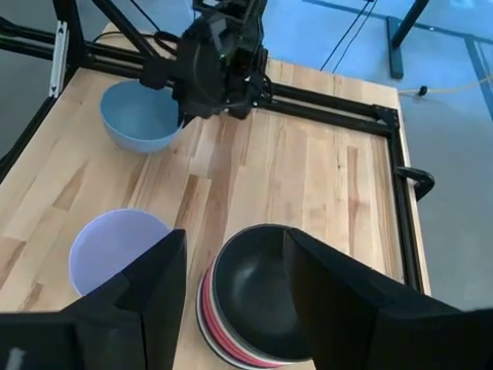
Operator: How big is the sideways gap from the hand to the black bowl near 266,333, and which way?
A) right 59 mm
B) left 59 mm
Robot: A
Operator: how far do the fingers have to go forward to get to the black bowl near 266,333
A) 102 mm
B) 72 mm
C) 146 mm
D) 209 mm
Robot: D
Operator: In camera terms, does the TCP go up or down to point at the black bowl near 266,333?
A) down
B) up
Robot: A
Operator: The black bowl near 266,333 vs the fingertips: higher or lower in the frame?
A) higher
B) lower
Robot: B
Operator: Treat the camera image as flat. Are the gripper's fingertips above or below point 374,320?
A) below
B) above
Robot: B
